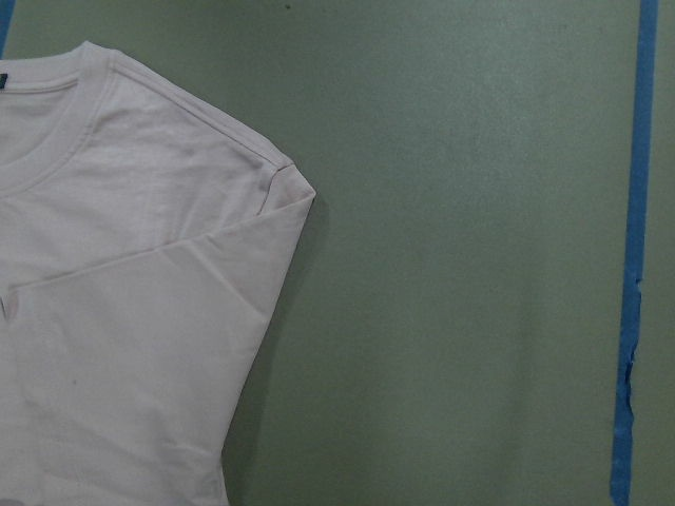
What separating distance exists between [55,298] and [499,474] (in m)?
0.271

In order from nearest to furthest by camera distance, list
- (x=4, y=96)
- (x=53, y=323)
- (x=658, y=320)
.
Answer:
(x=658, y=320)
(x=53, y=323)
(x=4, y=96)

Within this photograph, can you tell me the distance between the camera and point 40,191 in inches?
11.78

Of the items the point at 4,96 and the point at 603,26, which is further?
the point at 4,96

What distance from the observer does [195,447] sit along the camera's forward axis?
0.268 meters

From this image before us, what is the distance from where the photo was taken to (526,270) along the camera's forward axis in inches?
10.77

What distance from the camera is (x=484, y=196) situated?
0.921 ft

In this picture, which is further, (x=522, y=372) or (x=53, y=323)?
(x=53, y=323)

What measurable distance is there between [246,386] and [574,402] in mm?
180

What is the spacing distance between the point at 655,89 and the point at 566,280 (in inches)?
4.93

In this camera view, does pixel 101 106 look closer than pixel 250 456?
No

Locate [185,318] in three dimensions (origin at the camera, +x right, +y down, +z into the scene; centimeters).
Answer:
(-8.9, 3.9, 28.1)

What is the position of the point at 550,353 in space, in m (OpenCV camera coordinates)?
(0.115, 0.056, 0.267)

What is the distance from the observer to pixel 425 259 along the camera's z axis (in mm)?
278

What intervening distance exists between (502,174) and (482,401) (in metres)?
0.128

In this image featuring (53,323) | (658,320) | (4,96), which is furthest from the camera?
(4,96)

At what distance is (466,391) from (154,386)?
0.175 m

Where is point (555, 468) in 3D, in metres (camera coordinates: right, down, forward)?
(0.115, 0.116, 0.259)

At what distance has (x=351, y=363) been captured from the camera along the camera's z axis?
27.4 cm

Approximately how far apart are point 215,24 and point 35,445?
0.896ft

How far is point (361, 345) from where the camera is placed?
0.901ft

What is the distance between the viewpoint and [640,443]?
0.844ft

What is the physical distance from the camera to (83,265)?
0.291 meters
